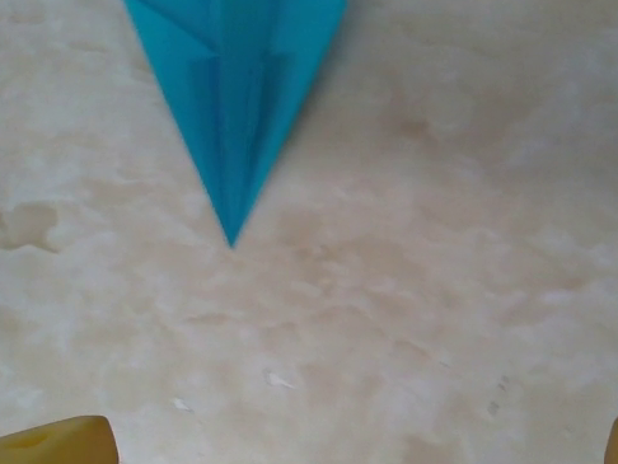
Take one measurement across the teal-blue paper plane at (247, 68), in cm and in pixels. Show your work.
Physical span ≈ 9.1 cm
Edge pixels: (167, 102), (334, 33)
Span in the image = √((334 - 167)² + (102 - 33)²) = 181 px
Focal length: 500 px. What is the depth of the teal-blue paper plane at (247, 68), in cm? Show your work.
Depth = focal length × physical span / span in the image = 500 × 9.1 / 181 = 25.1 cm
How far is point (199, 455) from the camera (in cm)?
25.9
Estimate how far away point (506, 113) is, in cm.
27.1
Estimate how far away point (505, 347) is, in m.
0.262
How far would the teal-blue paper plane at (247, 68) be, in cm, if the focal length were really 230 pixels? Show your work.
Depth = focal length × physical span / span in the image = 230 × 9.1 / 181 = 11.6 cm
